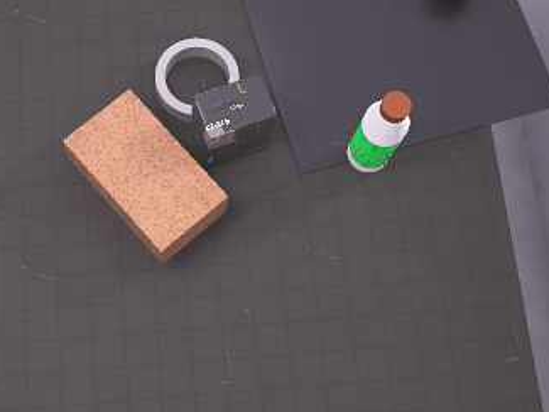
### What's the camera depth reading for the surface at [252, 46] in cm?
101.2cm

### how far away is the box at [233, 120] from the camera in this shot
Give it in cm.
87.7cm

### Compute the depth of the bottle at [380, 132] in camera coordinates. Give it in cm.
87.7cm

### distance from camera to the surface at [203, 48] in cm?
97.9cm

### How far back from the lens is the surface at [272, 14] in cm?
102.5cm

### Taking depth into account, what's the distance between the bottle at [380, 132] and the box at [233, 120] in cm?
15.5cm

